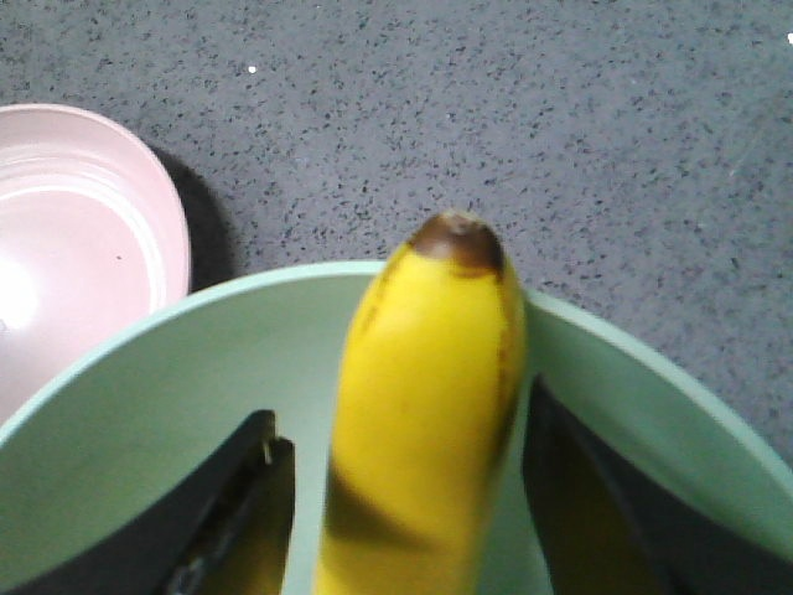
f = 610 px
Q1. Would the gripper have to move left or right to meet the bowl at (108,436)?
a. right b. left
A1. b.

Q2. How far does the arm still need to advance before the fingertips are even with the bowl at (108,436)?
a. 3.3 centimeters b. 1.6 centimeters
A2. a.

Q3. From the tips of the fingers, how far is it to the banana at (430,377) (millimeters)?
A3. 19 millimeters

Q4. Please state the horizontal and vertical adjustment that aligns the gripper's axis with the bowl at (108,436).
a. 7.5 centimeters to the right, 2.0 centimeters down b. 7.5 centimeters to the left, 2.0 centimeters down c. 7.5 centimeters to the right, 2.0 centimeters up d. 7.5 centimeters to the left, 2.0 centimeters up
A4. b.

